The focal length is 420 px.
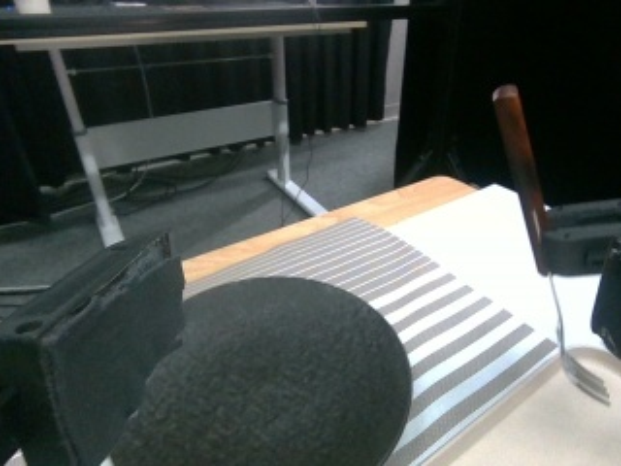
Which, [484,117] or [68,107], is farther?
[68,107]

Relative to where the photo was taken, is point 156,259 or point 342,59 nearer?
point 156,259

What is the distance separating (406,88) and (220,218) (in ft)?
2.915

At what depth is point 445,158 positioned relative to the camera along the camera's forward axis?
1470mm

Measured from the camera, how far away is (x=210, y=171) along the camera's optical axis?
83.64 inches

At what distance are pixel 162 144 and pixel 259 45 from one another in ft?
2.496

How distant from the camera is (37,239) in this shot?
5.389 ft

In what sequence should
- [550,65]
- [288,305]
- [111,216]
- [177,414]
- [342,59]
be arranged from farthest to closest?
[342,59]
[111,216]
[550,65]
[288,305]
[177,414]

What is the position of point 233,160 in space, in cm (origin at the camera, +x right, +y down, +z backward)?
(-39.2, -37.8, -223.5)

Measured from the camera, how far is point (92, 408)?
0.218 ft

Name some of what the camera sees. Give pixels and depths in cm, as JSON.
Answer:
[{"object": "fork", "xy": [530, 183], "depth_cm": 19.0}]

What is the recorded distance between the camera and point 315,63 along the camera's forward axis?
2288mm

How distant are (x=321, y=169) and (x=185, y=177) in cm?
65.9

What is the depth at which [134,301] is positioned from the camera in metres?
0.078

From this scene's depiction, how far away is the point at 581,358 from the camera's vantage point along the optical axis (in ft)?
1.065

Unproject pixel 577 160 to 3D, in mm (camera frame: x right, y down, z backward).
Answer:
(665, -182, -992)

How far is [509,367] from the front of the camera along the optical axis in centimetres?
32.6

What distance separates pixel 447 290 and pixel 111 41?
106.5 centimetres
